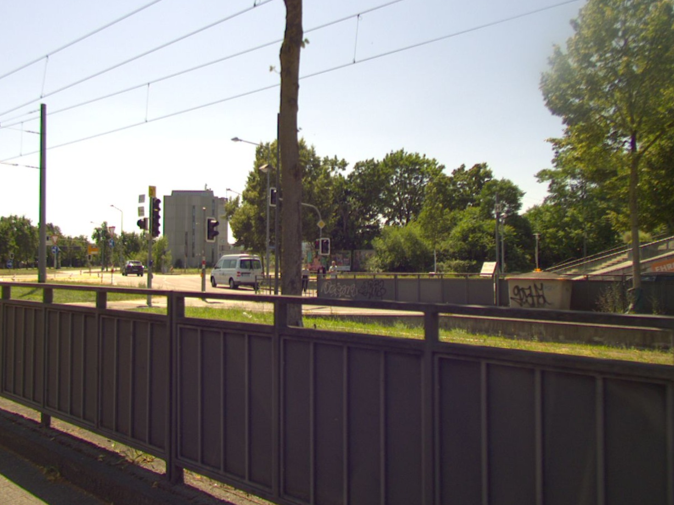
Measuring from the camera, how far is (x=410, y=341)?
402 inches

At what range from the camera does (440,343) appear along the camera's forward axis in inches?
394

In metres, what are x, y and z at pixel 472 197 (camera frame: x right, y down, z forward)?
(17.71, -7.15, 75.37)

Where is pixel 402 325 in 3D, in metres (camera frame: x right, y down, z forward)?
(1.44, 1.59, 12.54)

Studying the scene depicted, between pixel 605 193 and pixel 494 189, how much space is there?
554 inches

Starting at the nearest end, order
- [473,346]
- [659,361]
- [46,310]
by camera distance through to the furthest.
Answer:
[659,361]
[473,346]
[46,310]

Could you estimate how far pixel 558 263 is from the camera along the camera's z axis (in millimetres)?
65664

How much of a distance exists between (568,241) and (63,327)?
63.6 meters

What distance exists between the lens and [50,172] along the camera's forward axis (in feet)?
80.0

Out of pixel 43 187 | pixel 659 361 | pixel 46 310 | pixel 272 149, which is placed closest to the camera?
pixel 659 361

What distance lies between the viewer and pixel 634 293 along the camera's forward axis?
12845mm

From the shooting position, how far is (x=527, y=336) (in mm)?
11014

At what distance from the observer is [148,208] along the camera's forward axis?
735 inches

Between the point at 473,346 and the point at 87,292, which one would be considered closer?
the point at 473,346

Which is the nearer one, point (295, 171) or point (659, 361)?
point (659, 361)

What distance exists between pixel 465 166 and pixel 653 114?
6697cm

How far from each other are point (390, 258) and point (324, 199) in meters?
25.8

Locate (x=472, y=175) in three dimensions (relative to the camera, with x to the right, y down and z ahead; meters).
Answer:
(17.52, -9.88, 74.65)

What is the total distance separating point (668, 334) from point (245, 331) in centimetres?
736

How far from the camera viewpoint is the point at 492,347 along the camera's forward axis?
382 inches

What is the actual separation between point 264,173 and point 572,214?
1477 inches

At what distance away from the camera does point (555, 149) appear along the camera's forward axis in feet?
226

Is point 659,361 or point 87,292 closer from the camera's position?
point 659,361
